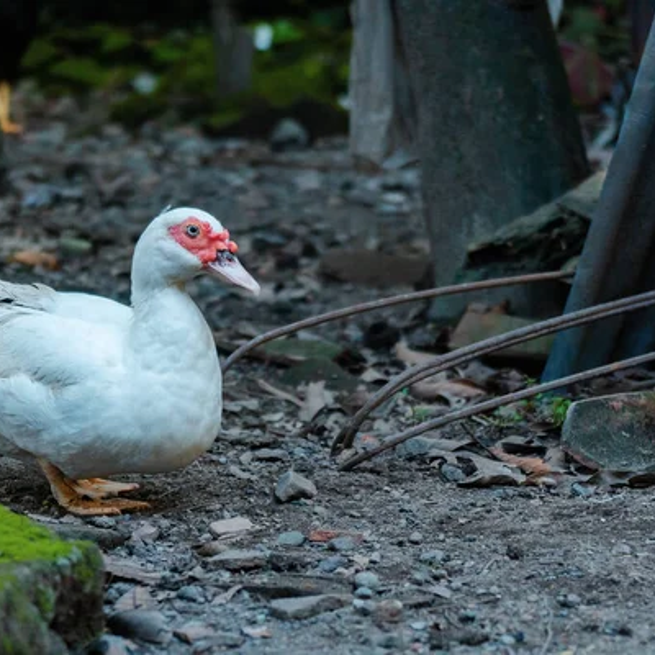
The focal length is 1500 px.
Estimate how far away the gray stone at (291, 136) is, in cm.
1219.5
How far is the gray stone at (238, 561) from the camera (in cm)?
381.2
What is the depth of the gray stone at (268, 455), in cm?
501.8
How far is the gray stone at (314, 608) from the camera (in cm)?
348.2
